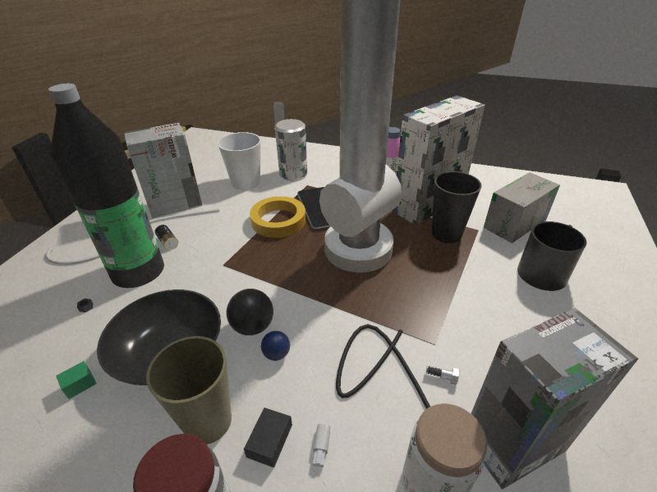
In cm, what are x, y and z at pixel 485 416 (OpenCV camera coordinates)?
(16.3, 17.7, 42.6)

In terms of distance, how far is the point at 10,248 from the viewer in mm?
2249

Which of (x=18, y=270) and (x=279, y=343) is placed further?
(x=18, y=270)

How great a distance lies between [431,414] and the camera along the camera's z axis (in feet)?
1.265

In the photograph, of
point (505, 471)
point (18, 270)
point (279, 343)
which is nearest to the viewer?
point (505, 471)

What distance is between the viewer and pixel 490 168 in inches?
38.38

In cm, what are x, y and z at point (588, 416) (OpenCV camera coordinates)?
(25.7, 16.8, 40.6)

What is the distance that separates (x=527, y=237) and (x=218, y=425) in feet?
2.051

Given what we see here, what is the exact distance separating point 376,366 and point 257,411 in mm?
164

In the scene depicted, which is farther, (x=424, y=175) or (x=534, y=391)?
(x=424, y=175)

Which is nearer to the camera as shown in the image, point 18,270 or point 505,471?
point 505,471

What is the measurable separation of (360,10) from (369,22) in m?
0.017

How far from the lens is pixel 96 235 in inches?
24.04

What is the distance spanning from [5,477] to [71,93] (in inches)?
17.74

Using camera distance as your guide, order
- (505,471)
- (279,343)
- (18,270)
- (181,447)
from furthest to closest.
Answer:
(18,270), (279,343), (505,471), (181,447)

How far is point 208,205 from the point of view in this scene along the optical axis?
0.865m

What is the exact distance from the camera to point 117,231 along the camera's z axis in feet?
1.996

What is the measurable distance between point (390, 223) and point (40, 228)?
7.865 feet

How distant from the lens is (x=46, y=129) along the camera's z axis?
2.325 meters

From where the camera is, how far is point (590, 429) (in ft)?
1.598

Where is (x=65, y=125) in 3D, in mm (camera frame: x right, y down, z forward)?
(-334, -154, 521)

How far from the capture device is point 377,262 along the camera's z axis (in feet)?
2.259

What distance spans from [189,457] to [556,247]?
63.4 centimetres
